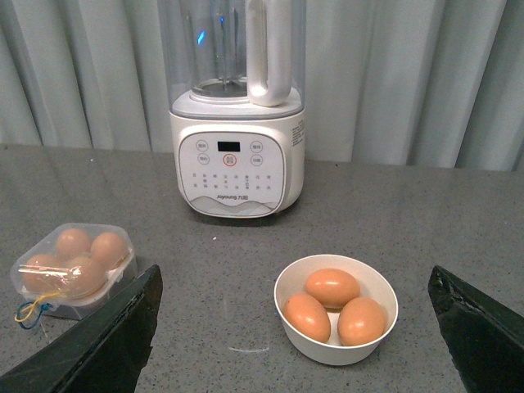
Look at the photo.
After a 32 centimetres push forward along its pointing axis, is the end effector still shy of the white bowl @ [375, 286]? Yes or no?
No
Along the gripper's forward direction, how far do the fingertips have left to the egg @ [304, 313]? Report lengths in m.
About 0.138 metres
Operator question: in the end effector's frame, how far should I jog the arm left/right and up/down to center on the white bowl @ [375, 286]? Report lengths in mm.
109 millimetres right / 178 millimetres down
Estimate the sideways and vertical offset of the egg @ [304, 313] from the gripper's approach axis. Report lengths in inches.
1.2 inches right / 7.0 inches down
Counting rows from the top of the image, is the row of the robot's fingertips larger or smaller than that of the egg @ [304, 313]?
Smaller
